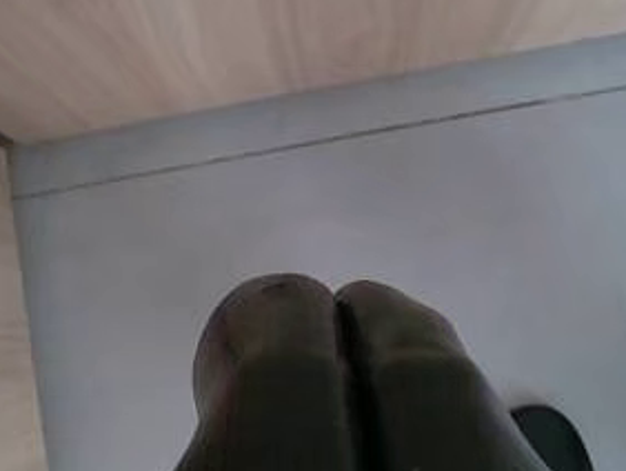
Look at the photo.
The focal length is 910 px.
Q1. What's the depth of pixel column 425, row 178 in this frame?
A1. ~65.6 centimeters.

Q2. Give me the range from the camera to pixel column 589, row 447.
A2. ~63.7 centimeters.

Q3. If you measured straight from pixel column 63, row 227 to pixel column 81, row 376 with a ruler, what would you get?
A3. ~11.0 centimeters.

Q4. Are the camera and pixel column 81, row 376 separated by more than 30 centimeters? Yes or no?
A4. Yes.

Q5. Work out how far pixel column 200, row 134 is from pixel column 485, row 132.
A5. ~20.6 centimeters.

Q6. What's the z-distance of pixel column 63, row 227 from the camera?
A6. ~65.6 centimeters.

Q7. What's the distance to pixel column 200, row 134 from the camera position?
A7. ~66.1 centimeters.

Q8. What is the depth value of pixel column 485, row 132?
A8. ~65.8 centimeters.

